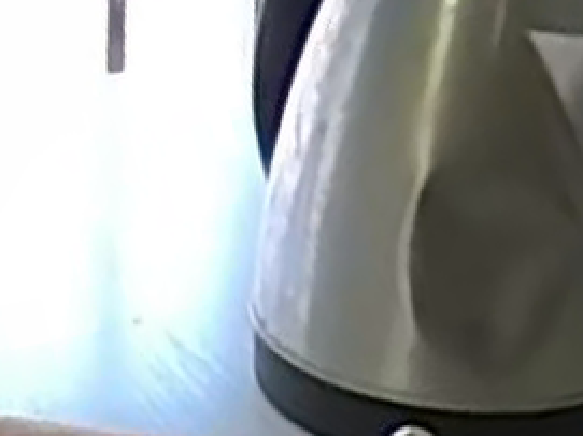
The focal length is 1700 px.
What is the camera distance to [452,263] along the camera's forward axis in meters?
0.591

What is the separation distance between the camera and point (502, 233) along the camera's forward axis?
0.592 m

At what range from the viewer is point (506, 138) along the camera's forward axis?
1.926ft

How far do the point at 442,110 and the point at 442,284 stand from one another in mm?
61

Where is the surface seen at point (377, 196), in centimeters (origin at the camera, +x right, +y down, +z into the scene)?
(3.0, -0.7, 59.3)

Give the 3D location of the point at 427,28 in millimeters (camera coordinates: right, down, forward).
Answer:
(46, -64, 586)

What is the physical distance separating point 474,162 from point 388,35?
54 mm

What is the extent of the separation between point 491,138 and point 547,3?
0.050 meters

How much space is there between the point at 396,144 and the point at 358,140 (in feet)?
0.063

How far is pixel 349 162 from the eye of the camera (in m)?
0.604

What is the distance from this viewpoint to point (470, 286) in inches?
23.50

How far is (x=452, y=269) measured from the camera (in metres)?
0.591

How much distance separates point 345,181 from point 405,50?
5.1 cm

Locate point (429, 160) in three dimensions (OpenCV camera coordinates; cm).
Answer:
(4.6, -1.9, 58.0)

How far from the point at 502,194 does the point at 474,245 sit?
2.0cm

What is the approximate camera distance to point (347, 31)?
61.1 cm

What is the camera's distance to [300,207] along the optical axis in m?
0.623

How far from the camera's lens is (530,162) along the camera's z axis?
1.935 ft
